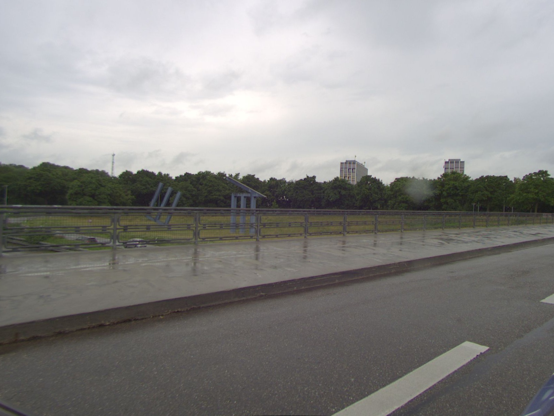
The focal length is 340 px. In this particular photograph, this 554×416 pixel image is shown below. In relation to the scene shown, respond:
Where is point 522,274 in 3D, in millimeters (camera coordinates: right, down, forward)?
(5922, 1529, 8104)

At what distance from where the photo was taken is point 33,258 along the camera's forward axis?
24.0 ft

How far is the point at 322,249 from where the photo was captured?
999cm

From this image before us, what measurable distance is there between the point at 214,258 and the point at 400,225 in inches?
450

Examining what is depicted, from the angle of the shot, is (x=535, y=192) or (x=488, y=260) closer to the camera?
(x=488, y=260)

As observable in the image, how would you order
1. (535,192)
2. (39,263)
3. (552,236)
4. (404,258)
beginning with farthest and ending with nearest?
(535,192) → (552,236) → (404,258) → (39,263)

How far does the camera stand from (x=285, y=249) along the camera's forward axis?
9986 millimetres

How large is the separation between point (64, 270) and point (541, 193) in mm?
85845

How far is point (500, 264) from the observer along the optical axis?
9.51 metres

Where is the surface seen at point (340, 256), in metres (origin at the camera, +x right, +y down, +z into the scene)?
(1.69, 1.23, 9.02)

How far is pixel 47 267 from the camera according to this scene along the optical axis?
649 centimetres

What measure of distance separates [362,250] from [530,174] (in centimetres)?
8125

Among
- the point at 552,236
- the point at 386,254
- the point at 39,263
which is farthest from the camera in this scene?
the point at 552,236

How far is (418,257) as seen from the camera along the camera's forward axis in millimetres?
9212

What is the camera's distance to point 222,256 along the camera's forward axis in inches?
327

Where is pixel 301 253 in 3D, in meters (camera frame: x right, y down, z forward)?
(0.67, 1.18, 9.14)

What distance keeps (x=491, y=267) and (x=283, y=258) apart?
18.4 feet

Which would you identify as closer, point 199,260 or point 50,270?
point 50,270

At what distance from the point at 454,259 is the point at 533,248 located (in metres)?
5.67

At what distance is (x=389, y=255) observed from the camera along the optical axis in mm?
9436

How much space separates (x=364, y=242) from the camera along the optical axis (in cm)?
1206

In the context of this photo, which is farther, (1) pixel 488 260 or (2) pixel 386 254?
(1) pixel 488 260

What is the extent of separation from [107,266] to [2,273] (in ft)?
5.15
